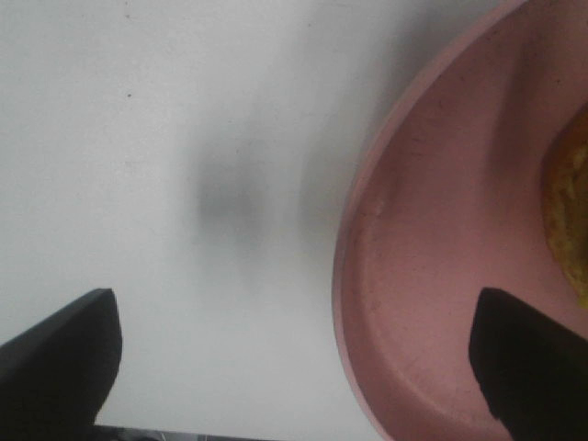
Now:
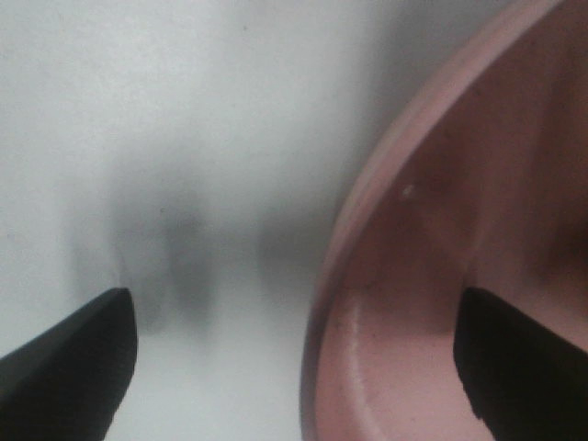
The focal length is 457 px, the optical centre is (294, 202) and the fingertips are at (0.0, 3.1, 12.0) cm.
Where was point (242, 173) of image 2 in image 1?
[296, 126]
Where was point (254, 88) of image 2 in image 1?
[311, 66]
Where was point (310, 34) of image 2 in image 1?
[353, 30]
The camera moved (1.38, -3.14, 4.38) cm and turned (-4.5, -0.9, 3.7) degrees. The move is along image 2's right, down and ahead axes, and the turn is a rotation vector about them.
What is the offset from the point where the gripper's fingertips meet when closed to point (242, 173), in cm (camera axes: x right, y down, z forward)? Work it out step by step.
Match in image 1: (296, 126)
Lens distortion: small
Without the rotation = (296, 126) rotated by (4.5, 0.9, -3.7) degrees = (297, 88)
Disparity in y = 88 - 173 = -85 px
Pixels from centre = 88 - 202 = -114 px
Depth = (focal length * move down - pixels from centre * move ahead) / disparity = (457 * (-3.14) - (-114) * 4.38) / (-85) = (-1434.98 - (-499.32)) / (-85) = -935.66 / (-85) = 11.0 cm
Right of the camera = (x - centre x) * depth / focal length = (242 - 294) * 11.0 / 457 = -1.3 cm
Down from the camera = (y - centre y) * depth / focal length = (173 - 202) * 11.0 / 457 = -0.7 cm
From the fingertips = (right, down, depth) - fingertips = (-1.3, -0.7, 11.0) - (0.0, 3.1, 12.0) = (-1.3, -3.8, -1.0) cm
Between the fingers? no
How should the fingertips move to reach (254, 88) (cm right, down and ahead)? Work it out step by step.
Match in image 1: (311, 66)
Lens distortion: small
Without the rotation = (311, 66) rotated by (4.5, 0.9, -3.7) degrees = (309, 25)
Disparity in y = 25 - 88 = -63 px
Pixels from centre = 25 - 202 = -177 px
Depth = (focal length * move down - pixels from centre * move ahead) / disparity = (457 * (-3.14) - (-177) * 4.38) / (-63) = (-1434.98 - (-775.26)) / (-63) = -659.72 / (-63) = 10.5 cm
Right of the camera = (x - centre x) * depth / focal length = (254 - 294) * 10.5 / 457 = -0.9 cm
Down from the camera = (y - centre y) * depth / focal length = (88 - 202) * 10.5 / 457 = -2.6 cm
From the fingertips = (right, down, depth) - fingertips = (-0.9, -2.6, 10.5) - (0.0, 3.1, 12.0) = (-0.9, -5.7, -1.5) cm
Between the fingers? no
